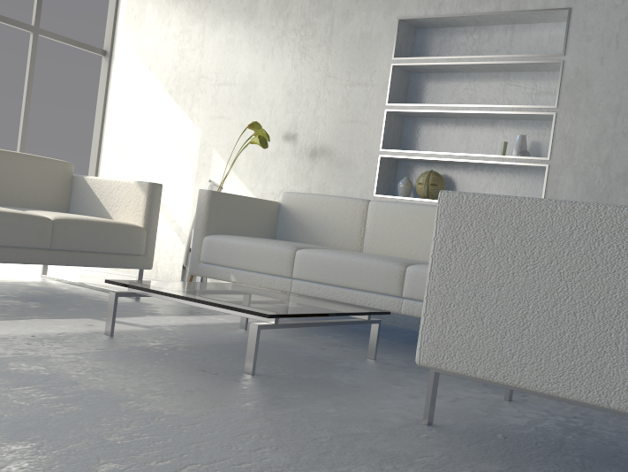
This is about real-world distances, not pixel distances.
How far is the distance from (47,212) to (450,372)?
234 centimetres

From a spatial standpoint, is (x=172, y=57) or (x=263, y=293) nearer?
(x=263, y=293)

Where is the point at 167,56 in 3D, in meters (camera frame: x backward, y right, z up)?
(-5.31, -1.00, 1.22)

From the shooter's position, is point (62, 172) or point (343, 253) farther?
point (62, 172)

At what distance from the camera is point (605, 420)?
2.40m

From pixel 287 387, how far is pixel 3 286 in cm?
201

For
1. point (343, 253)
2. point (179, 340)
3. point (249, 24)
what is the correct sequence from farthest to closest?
point (249, 24)
point (343, 253)
point (179, 340)

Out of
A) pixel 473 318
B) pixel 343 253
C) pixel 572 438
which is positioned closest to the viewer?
pixel 473 318

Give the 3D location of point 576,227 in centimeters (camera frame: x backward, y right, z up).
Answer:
(-176, 58, 2)

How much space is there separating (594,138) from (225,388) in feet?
7.91

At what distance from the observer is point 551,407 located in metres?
2.49

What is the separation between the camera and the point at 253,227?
13.9 feet

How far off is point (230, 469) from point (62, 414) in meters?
0.44

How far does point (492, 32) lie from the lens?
4277mm

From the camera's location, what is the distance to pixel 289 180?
4.69 meters

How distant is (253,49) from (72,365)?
3.18 meters

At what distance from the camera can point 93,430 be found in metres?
1.54

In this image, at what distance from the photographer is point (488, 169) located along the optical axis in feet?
13.9

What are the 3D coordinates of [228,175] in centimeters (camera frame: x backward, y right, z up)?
(-495, -54, 38)

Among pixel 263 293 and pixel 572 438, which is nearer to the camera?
pixel 572 438

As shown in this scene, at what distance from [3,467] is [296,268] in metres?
2.38

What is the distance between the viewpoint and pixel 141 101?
5424 millimetres

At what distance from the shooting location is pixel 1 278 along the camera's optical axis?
398 centimetres
